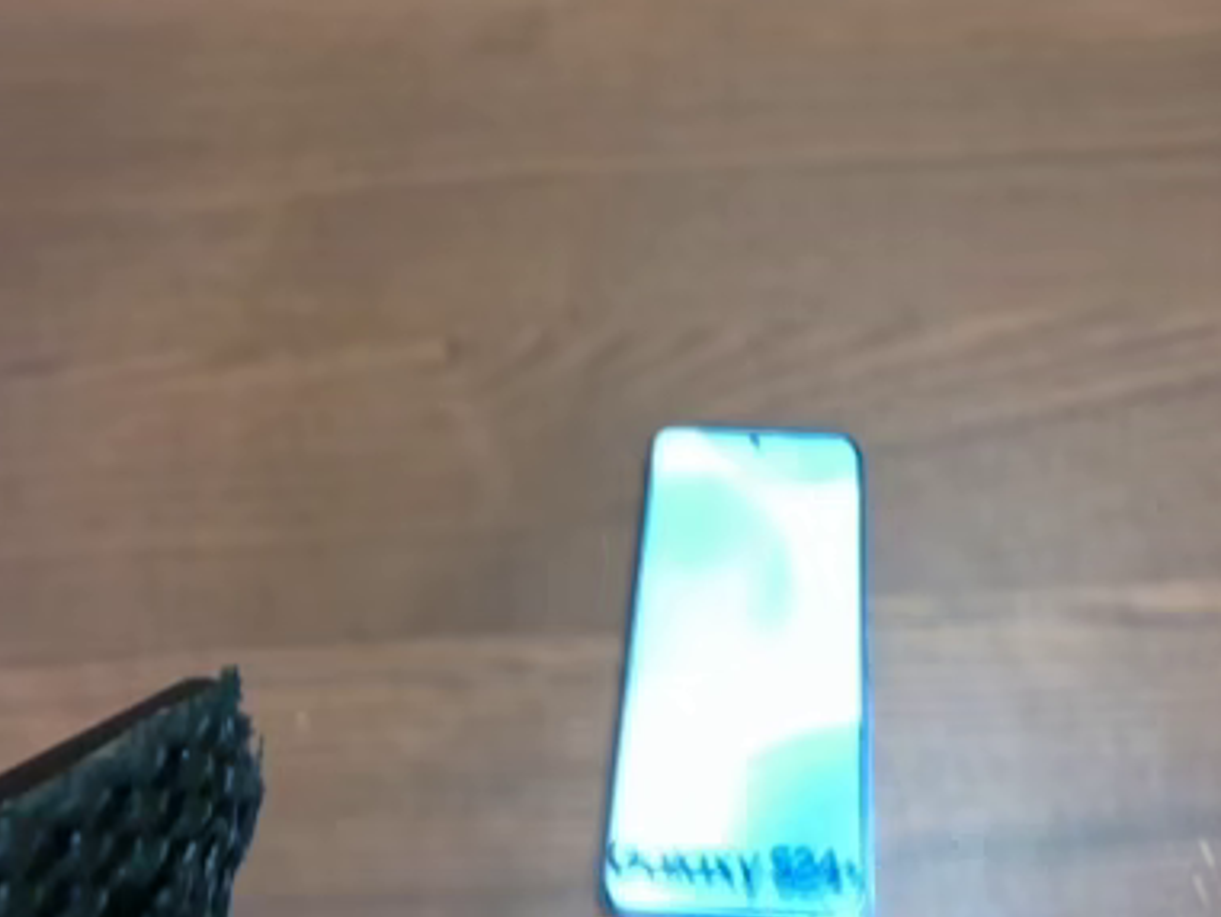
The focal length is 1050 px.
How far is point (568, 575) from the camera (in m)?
0.347
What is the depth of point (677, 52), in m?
0.502
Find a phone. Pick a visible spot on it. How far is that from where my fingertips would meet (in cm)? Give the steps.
Where the fingertips would meet: pixel (739, 739), depth: about 9.5 cm
Phone: pixel (735, 816), depth: about 29.8 cm
Forward = object depth - fingertip depth = 29.8 - 9.5 = 20.3 cm
Right of the fingertips: about -0.3 cm
Down from the fingertips: about 9.4 cm
Total distance = sqrt(forward^2 + right^2 + down^2) = sqrt(20.3^2 + (-0.3)^2 + 9.4^2) = 22.4 cm
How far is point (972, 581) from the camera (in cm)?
35.0
